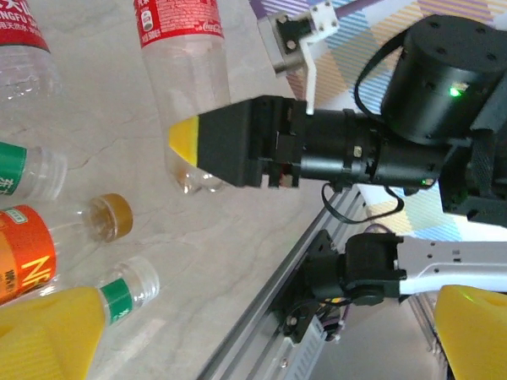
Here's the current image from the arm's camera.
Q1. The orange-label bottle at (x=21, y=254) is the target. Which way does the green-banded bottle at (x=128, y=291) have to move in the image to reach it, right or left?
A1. left

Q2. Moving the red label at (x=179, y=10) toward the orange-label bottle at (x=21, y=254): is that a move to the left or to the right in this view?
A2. left

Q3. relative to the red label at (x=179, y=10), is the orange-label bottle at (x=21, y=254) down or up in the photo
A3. down

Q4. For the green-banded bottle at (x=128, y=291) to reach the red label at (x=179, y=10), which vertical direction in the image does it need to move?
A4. up

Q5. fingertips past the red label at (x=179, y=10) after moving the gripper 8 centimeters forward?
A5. no

